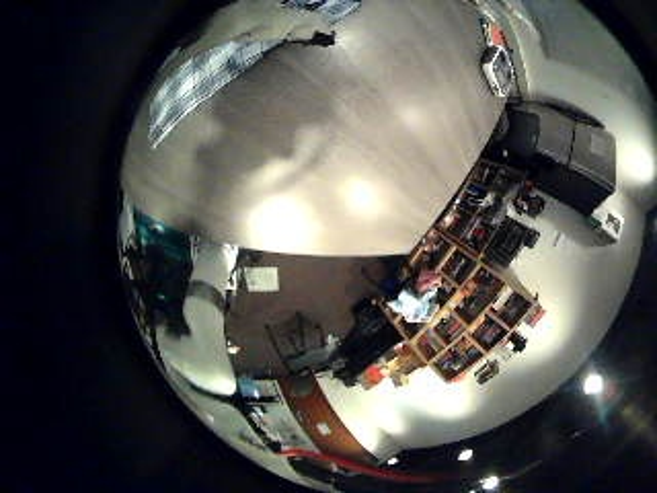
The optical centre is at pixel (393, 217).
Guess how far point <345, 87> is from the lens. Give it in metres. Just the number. 0.200
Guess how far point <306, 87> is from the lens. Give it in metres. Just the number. 0.168
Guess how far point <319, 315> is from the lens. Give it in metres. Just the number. 1.623
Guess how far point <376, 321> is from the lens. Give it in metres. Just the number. 1.727
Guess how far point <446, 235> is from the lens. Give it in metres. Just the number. 1.984
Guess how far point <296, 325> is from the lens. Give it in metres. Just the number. 1.467
